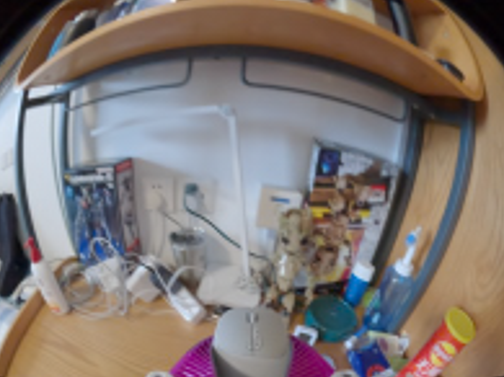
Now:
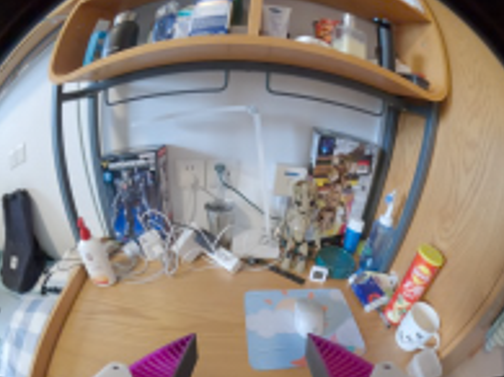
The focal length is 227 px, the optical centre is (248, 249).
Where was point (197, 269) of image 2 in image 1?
[154, 313]
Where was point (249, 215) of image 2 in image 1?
[227, 249]
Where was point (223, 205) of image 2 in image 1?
[191, 235]
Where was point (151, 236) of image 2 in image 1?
[109, 265]
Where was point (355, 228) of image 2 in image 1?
[361, 275]
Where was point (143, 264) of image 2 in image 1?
[99, 296]
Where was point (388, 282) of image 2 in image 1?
[397, 347]
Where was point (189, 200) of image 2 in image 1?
[157, 225]
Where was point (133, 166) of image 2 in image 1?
[91, 182]
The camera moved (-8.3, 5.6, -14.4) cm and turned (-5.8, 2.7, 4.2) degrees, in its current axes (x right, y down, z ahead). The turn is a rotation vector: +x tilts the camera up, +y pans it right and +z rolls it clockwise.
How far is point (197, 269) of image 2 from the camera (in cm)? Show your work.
In image 1: (154, 313)
Lens distortion: too large to triangulate
Estimated depth ≈ 60.7 cm
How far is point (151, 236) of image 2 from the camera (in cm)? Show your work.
In image 1: (109, 265)
Lens distortion: too large to triangulate
Estimated depth ≈ 61.6 cm
